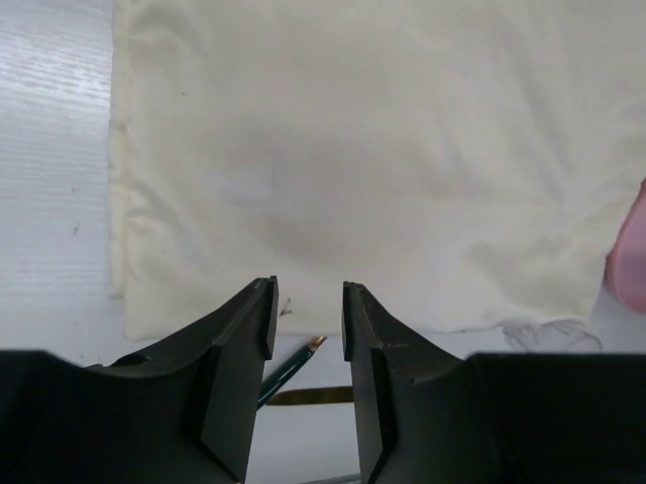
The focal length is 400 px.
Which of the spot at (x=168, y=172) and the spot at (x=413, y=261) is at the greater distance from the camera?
It would be the spot at (x=413, y=261).
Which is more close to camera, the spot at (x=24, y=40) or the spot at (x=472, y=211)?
The nearer one is the spot at (x=24, y=40).
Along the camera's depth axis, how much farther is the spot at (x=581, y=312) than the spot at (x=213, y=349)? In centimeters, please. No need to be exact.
My estimate is 35 cm.
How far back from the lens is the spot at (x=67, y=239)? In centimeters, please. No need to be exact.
25 cm or so.
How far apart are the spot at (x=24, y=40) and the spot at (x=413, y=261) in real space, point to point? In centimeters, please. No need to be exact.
roughly 30 cm
